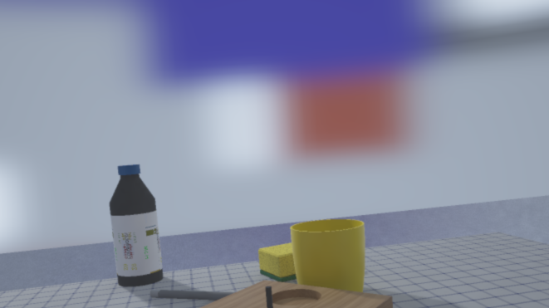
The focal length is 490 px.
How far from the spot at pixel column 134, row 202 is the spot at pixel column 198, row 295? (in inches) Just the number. 6.5
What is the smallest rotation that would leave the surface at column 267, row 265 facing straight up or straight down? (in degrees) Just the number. 90
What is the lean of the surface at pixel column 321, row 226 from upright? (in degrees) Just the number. 0
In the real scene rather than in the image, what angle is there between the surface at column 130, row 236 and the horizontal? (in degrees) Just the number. 90
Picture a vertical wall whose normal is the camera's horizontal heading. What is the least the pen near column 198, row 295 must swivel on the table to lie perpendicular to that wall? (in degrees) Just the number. 70
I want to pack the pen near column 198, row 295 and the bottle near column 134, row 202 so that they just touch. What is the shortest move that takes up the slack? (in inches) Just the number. 2.5
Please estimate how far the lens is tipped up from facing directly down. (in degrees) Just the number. 89
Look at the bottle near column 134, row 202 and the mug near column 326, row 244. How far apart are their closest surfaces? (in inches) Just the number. 8.2
